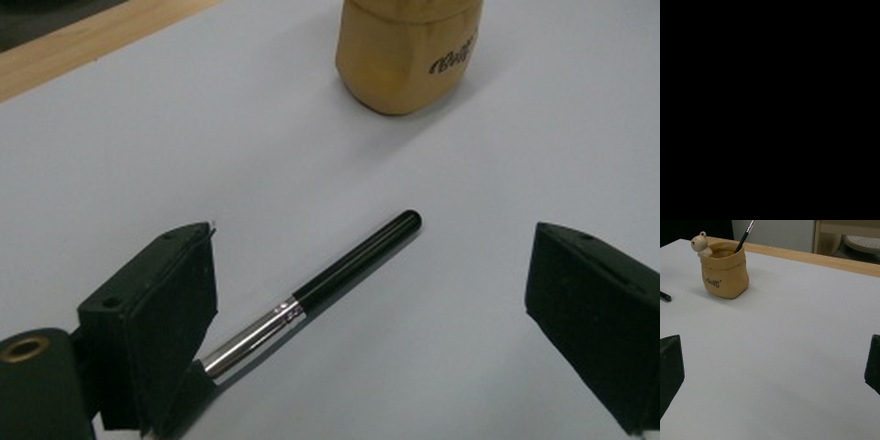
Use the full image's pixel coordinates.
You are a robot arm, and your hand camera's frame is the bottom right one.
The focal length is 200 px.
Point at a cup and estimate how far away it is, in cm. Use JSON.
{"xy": [724, 272], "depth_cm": 32.3}
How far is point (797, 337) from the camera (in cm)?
27.1
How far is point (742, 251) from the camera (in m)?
0.326
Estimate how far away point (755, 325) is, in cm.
29.9
